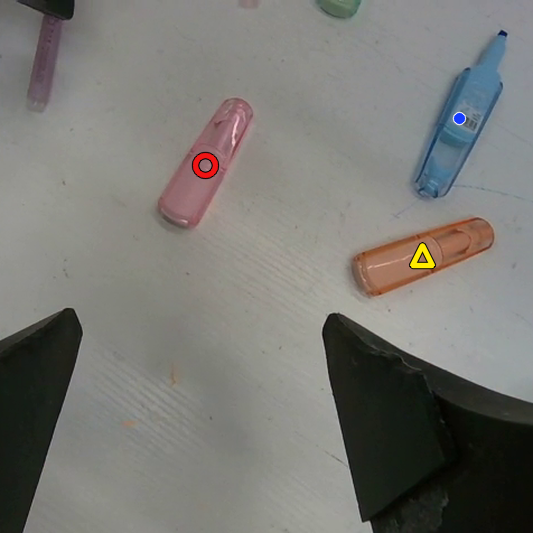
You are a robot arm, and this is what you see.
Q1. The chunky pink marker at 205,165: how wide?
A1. Around 25 mm.

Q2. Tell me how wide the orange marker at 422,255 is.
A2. Around 24 mm.

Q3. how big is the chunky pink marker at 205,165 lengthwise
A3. Around 88 mm.

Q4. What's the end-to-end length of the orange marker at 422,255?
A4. Around 87 mm.

